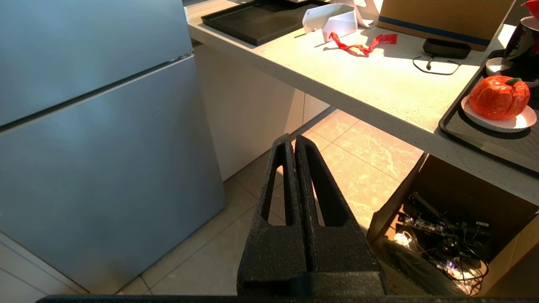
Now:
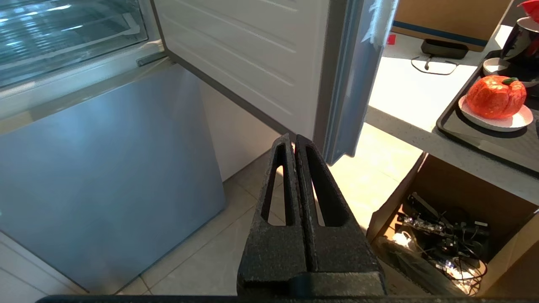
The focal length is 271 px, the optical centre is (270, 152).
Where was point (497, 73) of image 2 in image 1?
[499, 73]
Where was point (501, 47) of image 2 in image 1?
[504, 46]
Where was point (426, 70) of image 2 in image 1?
[428, 69]
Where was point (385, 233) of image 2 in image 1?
[386, 233]
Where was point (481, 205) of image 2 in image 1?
[482, 205]
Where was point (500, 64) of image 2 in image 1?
[503, 64]
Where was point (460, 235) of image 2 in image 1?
[461, 236]
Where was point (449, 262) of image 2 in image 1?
[449, 263]
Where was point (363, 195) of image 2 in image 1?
[363, 195]
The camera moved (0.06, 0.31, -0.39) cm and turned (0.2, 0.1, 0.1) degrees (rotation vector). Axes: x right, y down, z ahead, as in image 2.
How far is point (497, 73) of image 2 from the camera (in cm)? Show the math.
Match in image 1: (499, 73)
Lens distortion: small
Corrected for the turn = (499, 73) rotated by (-0.2, -0.1, -0.1) degrees = (498, 74)
Shift in x = 498 - 497 = 1 px, too small to triangulate
Estimated depth: about 55.9 cm
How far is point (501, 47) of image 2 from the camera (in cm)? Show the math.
Match in image 1: (504, 46)
Lens distortion: small
Corrected for the turn = (504, 46) rotated by (-0.2, -0.1, -0.1) degrees = (503, 47)
Shift in x = 503 - 501 = 2 px, too small to triangulate
Estimated depth: about 64.9 cm
